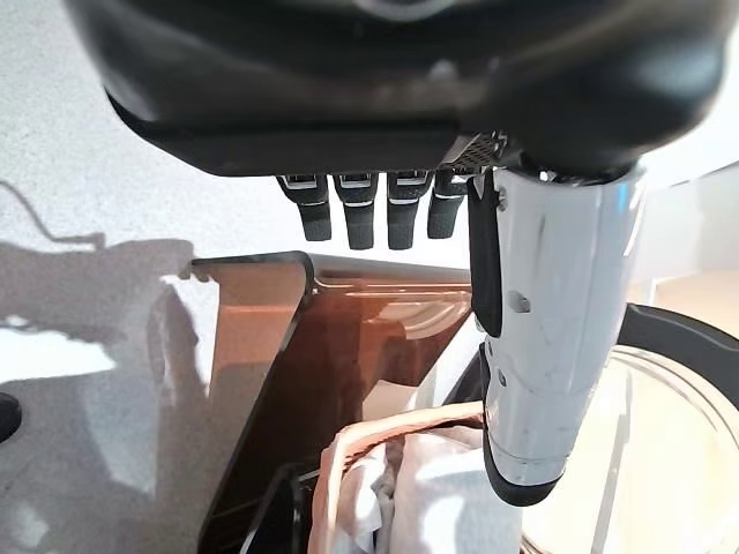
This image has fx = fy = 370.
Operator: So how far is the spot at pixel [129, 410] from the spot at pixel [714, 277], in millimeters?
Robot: It comes to 1239 millimeters.
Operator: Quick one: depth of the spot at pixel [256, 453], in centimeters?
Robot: Around 41.9 centimeters.
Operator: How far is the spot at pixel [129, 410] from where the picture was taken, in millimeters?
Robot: I'd say 472 millimeters.
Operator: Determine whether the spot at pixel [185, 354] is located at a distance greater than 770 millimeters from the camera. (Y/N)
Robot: N.
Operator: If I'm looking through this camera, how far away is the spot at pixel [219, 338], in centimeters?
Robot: 56.1 centimeters.
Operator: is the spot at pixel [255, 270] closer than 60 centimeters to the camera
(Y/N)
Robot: Y.
